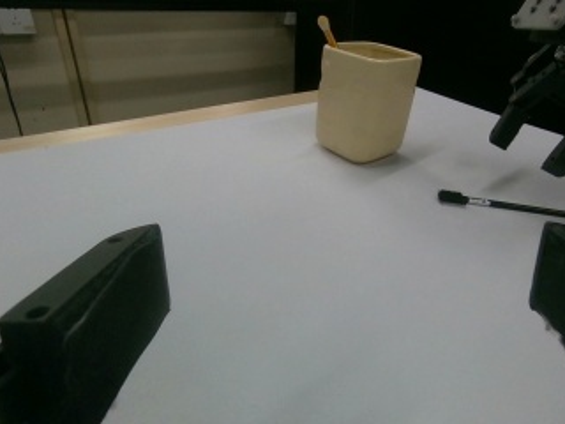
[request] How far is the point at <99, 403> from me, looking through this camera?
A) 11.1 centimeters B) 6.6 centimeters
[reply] B
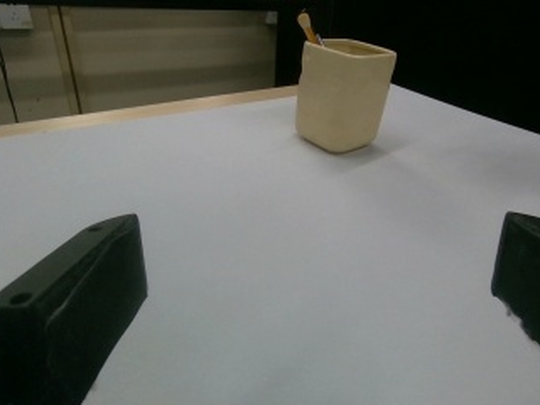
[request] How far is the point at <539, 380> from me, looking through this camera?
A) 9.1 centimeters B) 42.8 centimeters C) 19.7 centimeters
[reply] C
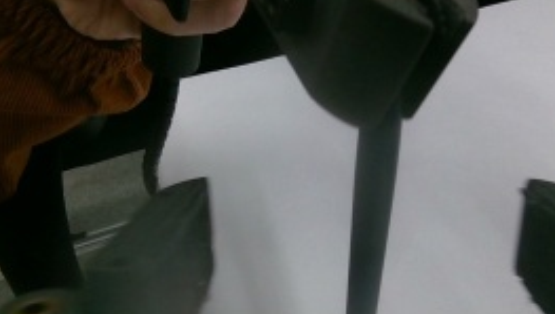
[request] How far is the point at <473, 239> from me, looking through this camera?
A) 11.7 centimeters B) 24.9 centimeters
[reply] B
